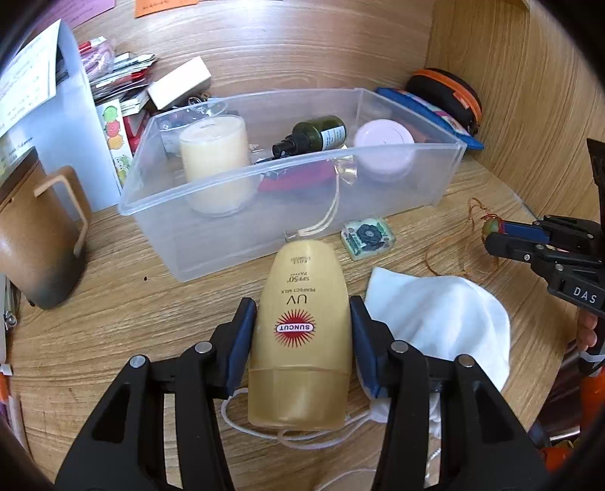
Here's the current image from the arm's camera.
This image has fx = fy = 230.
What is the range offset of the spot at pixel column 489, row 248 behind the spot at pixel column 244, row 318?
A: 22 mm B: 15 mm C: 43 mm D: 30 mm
C

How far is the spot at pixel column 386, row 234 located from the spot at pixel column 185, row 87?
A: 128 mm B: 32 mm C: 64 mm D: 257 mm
D

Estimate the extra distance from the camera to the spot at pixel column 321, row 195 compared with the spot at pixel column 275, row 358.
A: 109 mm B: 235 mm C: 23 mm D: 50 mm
D

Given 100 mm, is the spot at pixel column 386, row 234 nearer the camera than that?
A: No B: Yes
A

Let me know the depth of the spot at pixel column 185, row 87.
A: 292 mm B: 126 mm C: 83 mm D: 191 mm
D

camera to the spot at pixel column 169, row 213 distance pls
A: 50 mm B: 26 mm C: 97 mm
C

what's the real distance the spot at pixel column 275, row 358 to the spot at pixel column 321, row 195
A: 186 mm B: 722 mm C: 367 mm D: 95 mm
D

